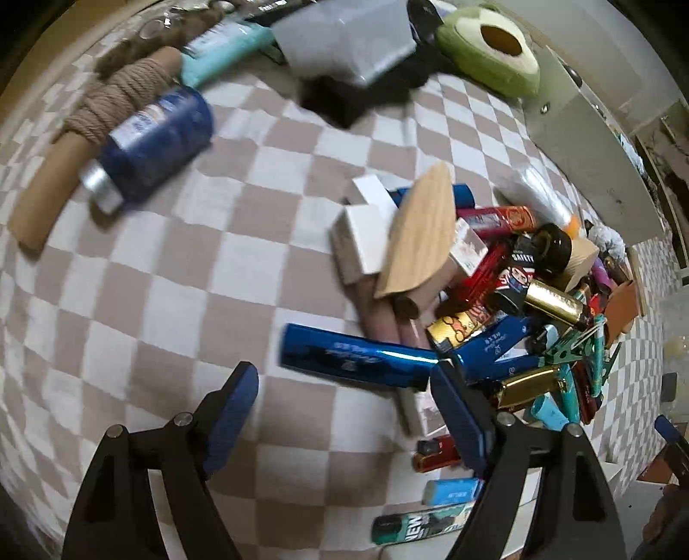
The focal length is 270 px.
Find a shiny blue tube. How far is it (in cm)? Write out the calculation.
Location: (309, 350)
Edges: (354, 380), (362, 338)
Apparent size = sqrt((362 - 354)^2 + (380 - 338)^2) = 43 px
Actual size: about 2.2 cm
Depth = focal length * actual size / apparent size = 270 * 2.2 / 43 = 13.8 cm
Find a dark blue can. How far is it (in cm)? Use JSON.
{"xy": [159, 138], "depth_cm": 10.4}
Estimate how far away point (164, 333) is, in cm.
11.8
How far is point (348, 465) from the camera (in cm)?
12.7
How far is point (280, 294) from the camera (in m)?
0.14
